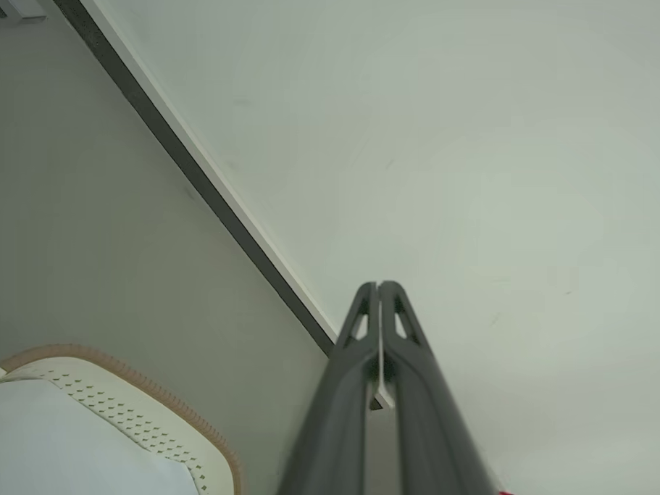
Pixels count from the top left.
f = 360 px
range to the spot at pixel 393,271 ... 751 millimetres.
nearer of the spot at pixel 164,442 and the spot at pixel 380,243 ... The spot at pixel 164,442.
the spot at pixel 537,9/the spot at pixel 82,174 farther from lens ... The spot at pixel 82,174.
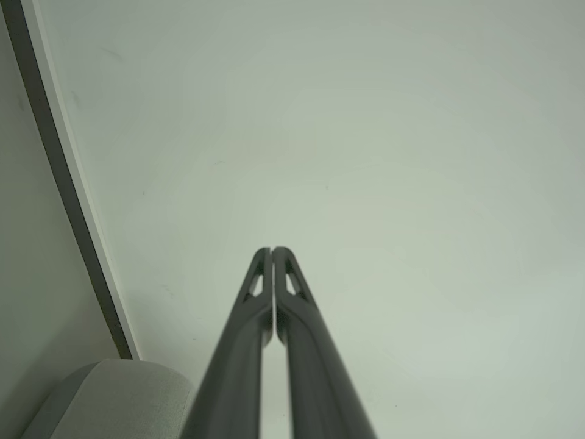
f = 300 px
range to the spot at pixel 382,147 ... 631 millimetres.
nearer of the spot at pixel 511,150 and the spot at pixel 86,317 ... The spot at pixel 511,150.
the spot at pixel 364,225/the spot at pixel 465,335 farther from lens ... The spot at pixel 465,335.
